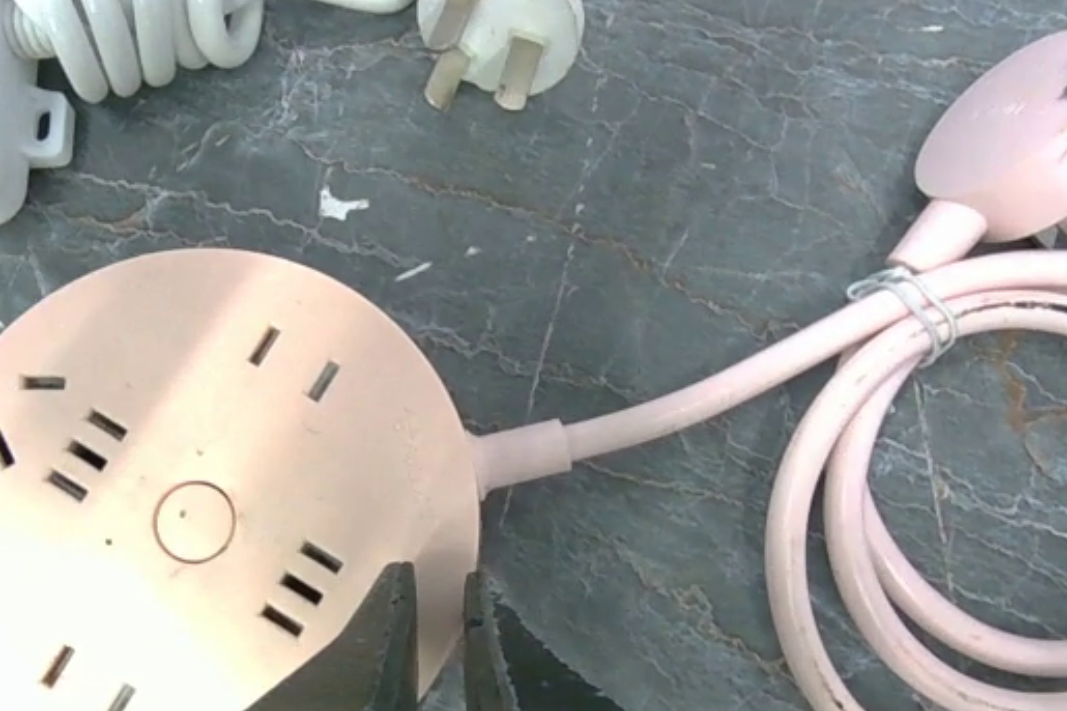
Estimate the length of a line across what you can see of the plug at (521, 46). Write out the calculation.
Physical size ≈ 3.1 cm
Edge pixels: (427, 46), (579, 46)
Apparent size = 579 - 427 = 152 px
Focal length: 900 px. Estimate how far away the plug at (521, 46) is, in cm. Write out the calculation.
Distance = focal length · physical size / apparent size = 900 · 3.1 / 152 = 18.4 cm
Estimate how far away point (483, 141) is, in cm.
19.4
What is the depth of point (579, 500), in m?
0.18
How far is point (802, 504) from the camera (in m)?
0.17
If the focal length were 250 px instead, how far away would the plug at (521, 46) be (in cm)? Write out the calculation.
Distance = focal length · physical size / apparent size = 250 · 3.1 / 152 = 5.1 cm
